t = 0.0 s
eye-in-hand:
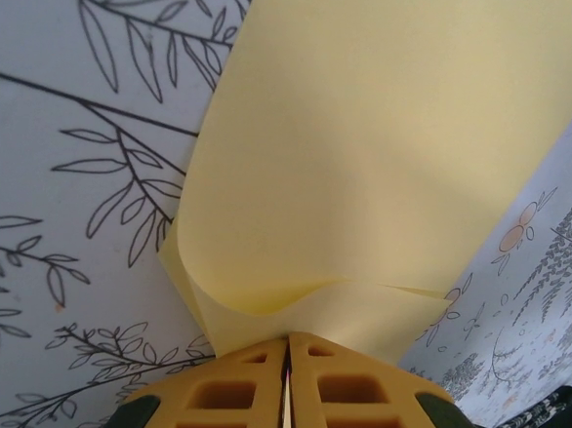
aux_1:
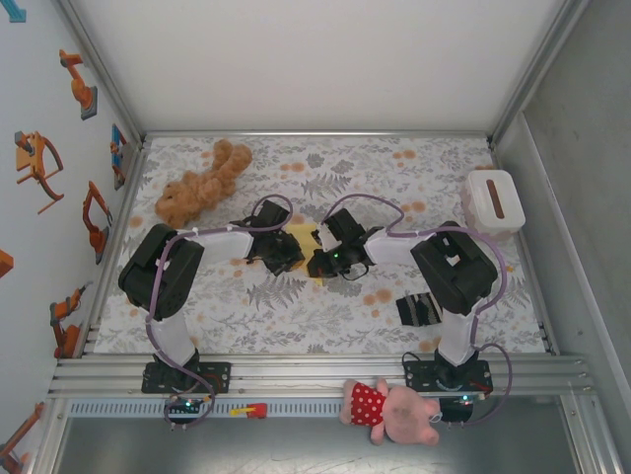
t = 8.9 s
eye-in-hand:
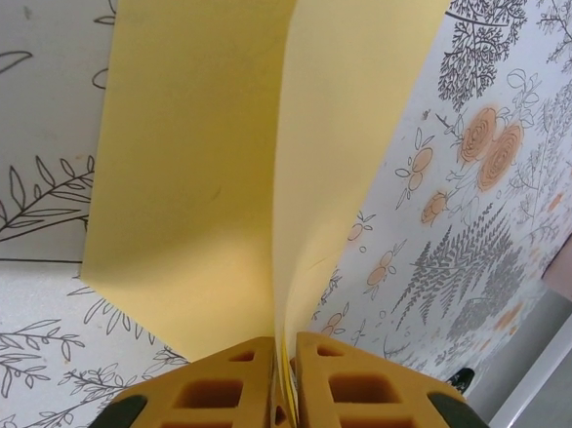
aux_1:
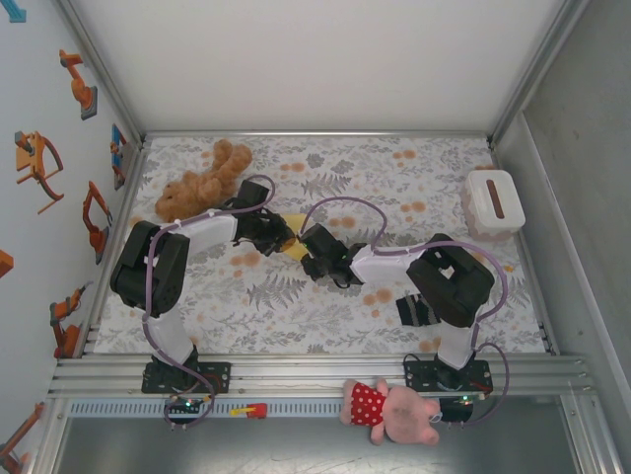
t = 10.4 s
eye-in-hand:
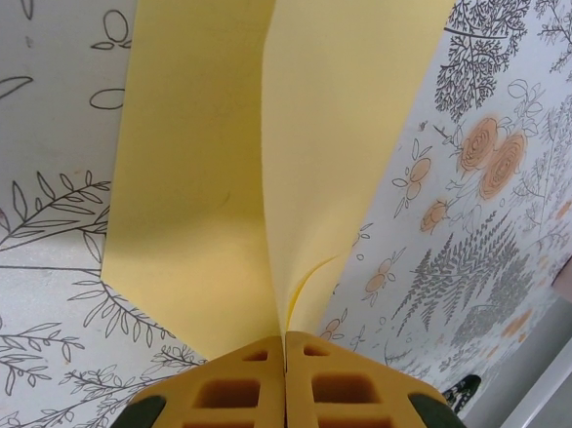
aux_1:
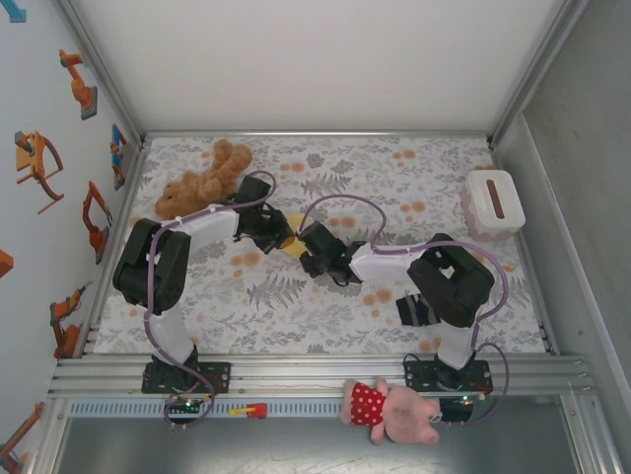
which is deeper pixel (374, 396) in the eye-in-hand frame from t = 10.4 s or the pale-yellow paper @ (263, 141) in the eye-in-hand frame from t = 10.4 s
The pale-yellow paper @ (263, 141) in the eye-in-hand frame from t = 10.4 s sits farther back.
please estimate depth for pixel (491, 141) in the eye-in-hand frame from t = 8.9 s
Pixel (491, 141) in the eye-in-hand frame from t = 8.9 s sits about 19.6 cm away.
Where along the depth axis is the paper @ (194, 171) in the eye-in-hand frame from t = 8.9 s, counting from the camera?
Depth: 9.5 cm.
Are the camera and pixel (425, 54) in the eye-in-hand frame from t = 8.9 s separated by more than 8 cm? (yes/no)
yes
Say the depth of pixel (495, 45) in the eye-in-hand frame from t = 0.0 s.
8.0 cm from the camera.
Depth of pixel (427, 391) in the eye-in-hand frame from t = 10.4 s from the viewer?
Maybe 6.5 cm.
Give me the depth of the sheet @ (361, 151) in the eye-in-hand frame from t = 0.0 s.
Roughly 7.4 cm.
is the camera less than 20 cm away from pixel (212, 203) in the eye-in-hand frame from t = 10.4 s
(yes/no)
yes
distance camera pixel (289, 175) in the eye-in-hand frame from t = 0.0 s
Depth: 6.8 cm.
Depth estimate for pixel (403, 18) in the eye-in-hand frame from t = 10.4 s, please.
Close to 11.5 cm.
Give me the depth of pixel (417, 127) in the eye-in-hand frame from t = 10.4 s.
Around 14.7 cm.
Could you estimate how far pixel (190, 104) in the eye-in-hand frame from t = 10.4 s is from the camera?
About 8.8 cm.
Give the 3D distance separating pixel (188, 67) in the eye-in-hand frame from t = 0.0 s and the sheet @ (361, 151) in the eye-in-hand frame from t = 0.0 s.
Somewhere around 3.8 cm.
